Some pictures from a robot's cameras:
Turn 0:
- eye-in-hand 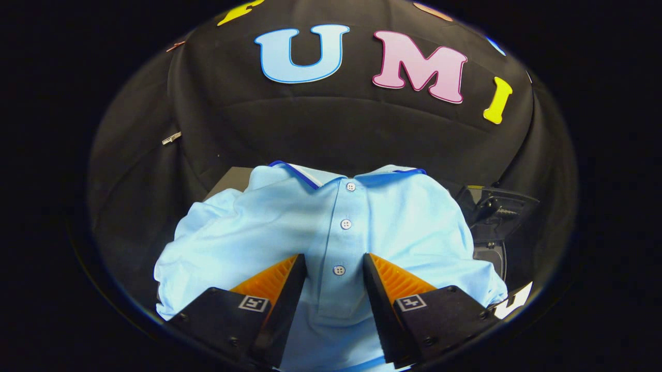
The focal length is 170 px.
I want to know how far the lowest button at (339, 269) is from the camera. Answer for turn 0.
About 125 mm.
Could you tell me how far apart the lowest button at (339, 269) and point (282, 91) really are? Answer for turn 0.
About 638 mm.
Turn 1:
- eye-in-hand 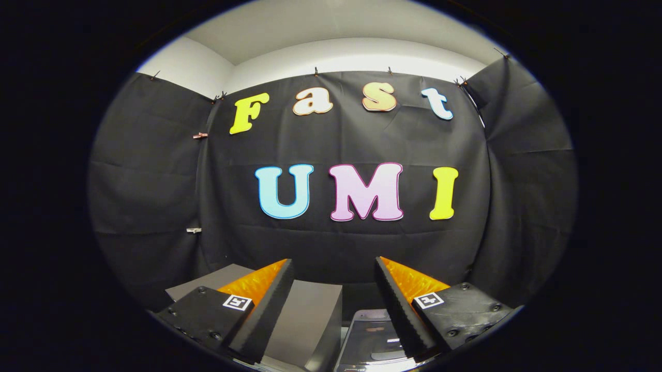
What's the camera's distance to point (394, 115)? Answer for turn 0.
About 548 mm.
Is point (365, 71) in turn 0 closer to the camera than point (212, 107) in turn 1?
Yes.
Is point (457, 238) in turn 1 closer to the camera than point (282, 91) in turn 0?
No.
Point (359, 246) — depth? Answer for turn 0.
About 137 mm.
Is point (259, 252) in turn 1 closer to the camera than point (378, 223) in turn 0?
No.
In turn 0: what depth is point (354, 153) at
About 696 mm.
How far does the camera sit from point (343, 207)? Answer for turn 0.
About 155 mm.
